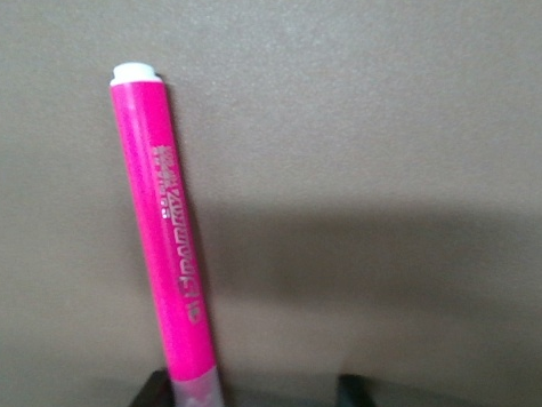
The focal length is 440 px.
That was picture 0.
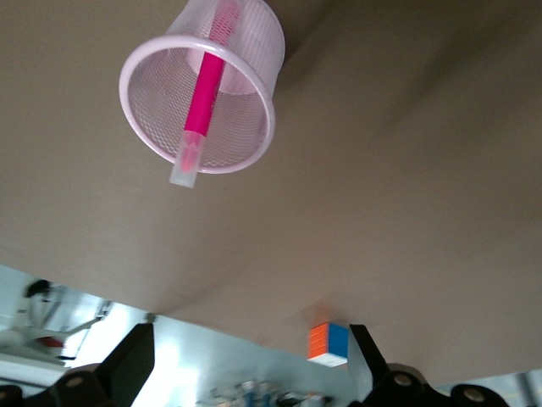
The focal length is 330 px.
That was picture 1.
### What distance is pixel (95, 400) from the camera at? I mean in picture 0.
6.3 inches

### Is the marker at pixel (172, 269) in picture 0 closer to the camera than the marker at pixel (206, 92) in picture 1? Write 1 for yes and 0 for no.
1

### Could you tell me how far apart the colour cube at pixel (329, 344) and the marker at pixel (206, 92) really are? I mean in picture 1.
23.1 inches

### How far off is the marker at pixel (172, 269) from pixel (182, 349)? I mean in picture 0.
1.1 inches

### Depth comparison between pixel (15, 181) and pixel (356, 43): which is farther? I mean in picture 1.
pixel (15, 181)

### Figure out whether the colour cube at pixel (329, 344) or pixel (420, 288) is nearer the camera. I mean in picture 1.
pixel (420, 288)

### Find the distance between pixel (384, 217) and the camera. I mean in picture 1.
15.2 inches

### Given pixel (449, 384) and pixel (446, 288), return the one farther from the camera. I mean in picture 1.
pixel (449, 384)

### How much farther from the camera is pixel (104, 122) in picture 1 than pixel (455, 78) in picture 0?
7.4 inches

